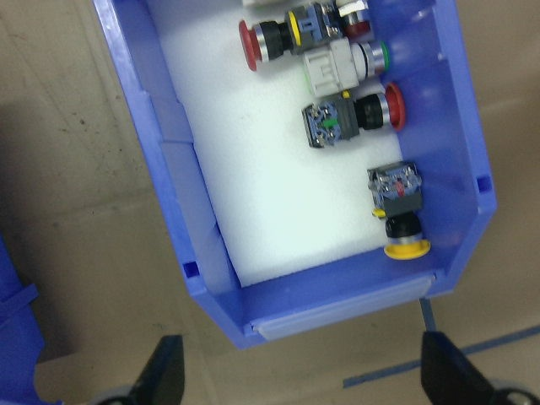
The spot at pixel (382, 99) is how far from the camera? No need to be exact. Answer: 12 in.
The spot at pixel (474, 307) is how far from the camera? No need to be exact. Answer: 15 in.
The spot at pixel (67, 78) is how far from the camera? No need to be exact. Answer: 14 in.
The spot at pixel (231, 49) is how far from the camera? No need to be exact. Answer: 13 in.
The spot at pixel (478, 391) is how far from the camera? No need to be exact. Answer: 4 in.
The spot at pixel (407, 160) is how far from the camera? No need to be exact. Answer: 14 in.
